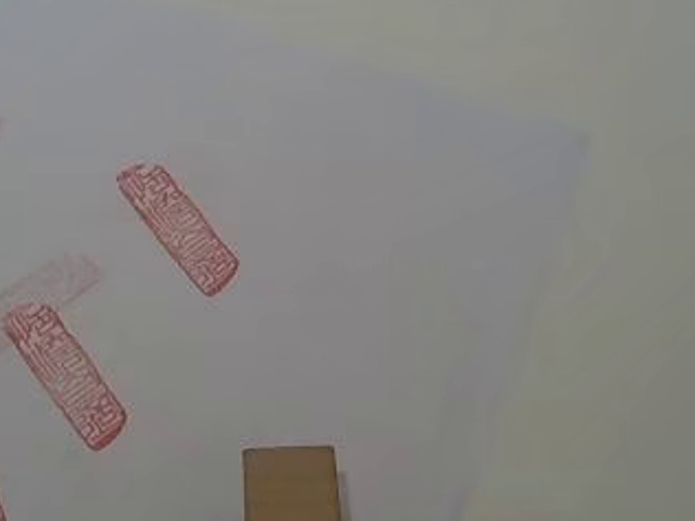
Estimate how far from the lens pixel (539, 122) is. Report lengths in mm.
235 millimeters, roughly.
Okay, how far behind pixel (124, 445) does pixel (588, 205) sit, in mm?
32 millimeters more distance.
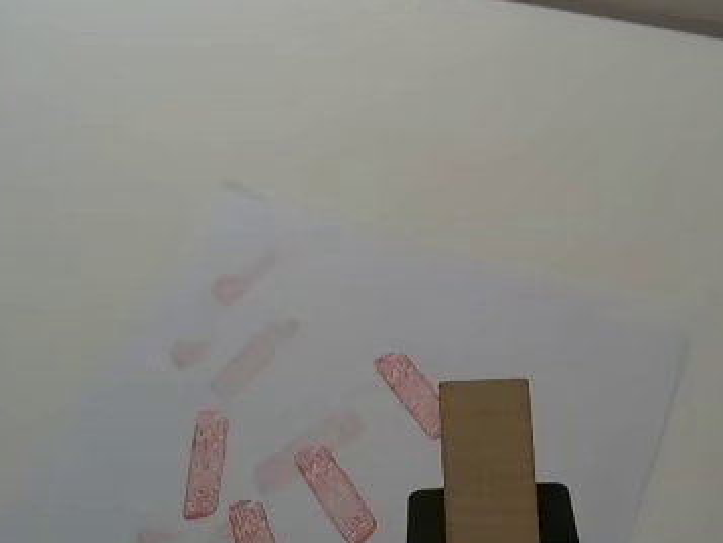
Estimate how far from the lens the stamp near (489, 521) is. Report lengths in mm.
146 millimeters, roughly.
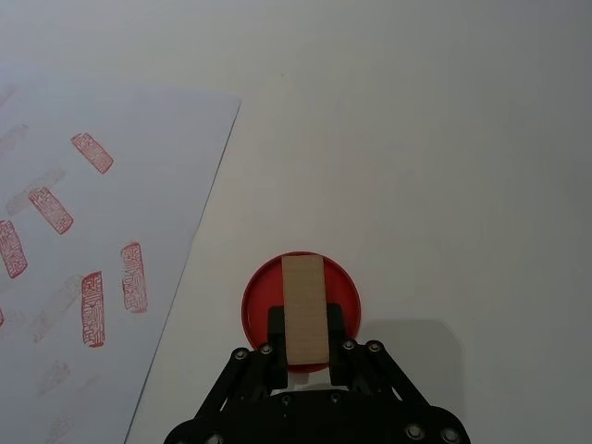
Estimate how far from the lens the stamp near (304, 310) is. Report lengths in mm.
157 millimeters, roughly.
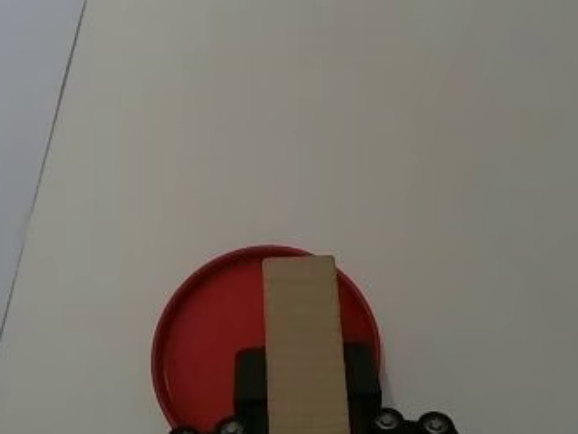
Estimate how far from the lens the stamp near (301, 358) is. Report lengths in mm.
157 millimeters, roughly.
